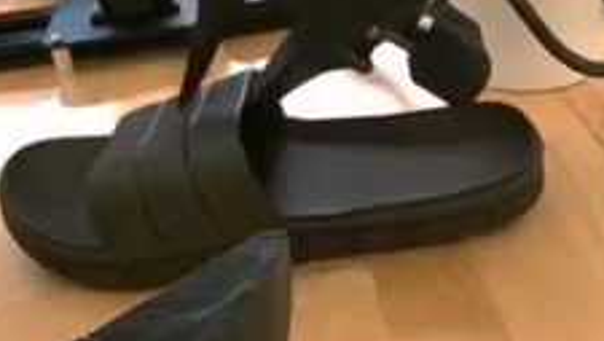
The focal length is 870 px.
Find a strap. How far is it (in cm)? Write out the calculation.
Position in the image: (181, 200)
Endpoints: (88, 187), (249, 157)
Size in the image = √((249 − 88)² + (187 − 157)²) = 164 px
Actual size ≈ 7.5 cm
Distance = focal length × actual size ÷ size in the image = 870 × 7.5 ÷ 164 = 39.8 cm
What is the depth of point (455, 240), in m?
0.412
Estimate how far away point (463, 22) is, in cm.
39.3
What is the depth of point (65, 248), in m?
0.395
